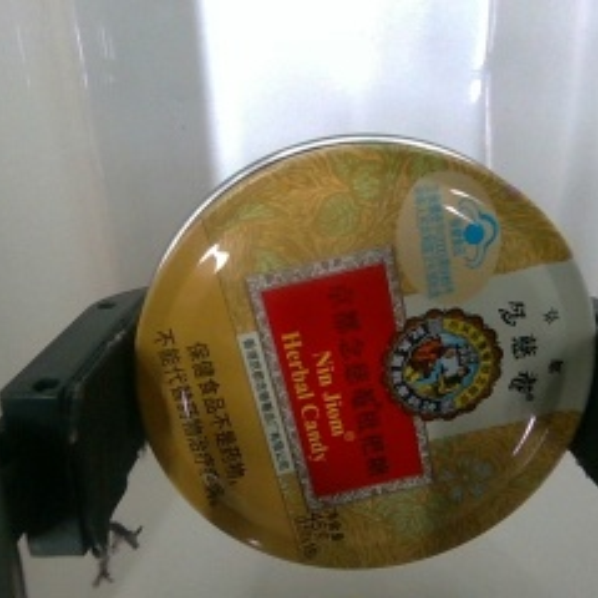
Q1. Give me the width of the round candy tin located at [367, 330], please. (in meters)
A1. That'd be about 0.07 meters.

